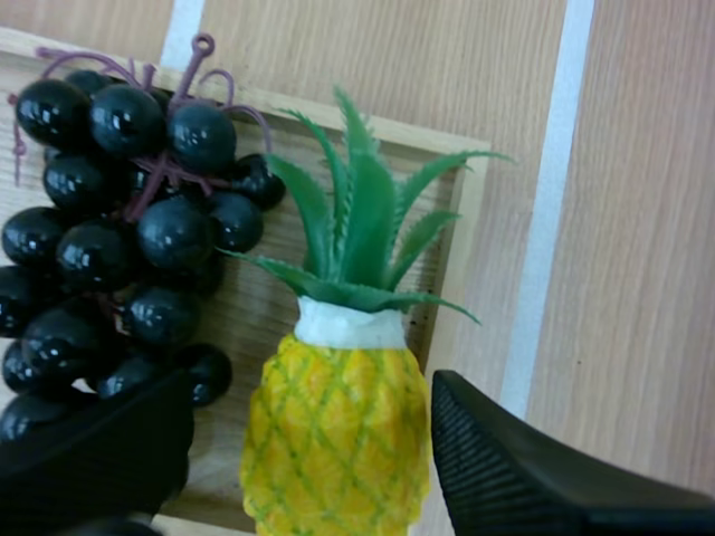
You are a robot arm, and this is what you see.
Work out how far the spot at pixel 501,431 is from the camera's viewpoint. 79mm
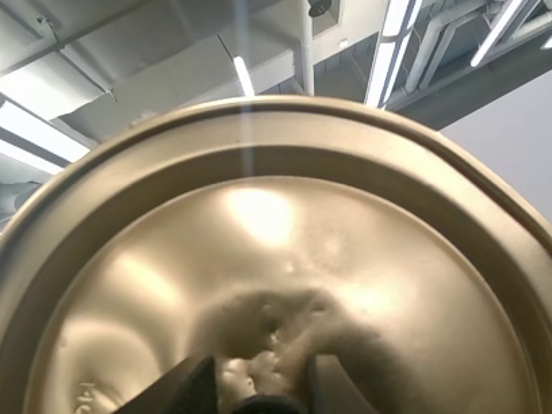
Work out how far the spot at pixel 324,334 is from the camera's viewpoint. 137mm
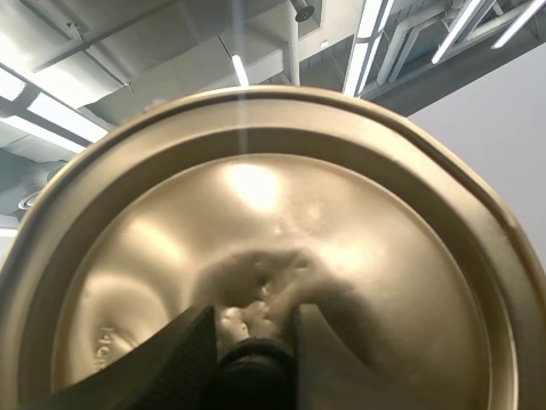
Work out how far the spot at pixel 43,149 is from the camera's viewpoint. 582mm
